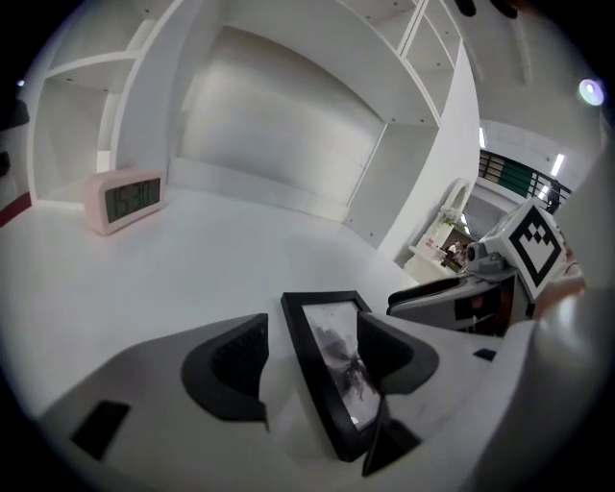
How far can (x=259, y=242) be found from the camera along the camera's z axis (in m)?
0.244

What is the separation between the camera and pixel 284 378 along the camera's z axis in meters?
0.085

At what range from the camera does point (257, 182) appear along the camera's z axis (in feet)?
1.423

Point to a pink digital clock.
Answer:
(124, 201)

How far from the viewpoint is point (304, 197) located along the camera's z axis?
1.736 ft

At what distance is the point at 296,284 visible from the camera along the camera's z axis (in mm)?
186

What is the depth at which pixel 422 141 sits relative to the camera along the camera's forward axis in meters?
0.373

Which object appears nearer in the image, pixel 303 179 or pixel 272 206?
pixel 272 206

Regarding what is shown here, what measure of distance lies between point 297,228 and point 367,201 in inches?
14.33

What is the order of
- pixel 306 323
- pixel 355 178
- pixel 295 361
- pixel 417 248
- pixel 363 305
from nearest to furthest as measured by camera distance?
pixel 295 361 < pixel 306 323 < pixel 363 305 < pixel 355 178 < pixel 417 248

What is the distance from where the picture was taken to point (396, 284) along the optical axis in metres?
0.305

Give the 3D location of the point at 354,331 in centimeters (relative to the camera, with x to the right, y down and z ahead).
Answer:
(4.8, 9.4, 14.0)

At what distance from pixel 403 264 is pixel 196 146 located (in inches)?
60.36

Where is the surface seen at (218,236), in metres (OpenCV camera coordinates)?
(-0.145, -0.012, 0.208)

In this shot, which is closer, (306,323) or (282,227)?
(306,323)

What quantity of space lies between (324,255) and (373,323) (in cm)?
23.1

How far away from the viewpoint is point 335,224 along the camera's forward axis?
59.9cm

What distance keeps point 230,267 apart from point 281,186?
0.386 metres
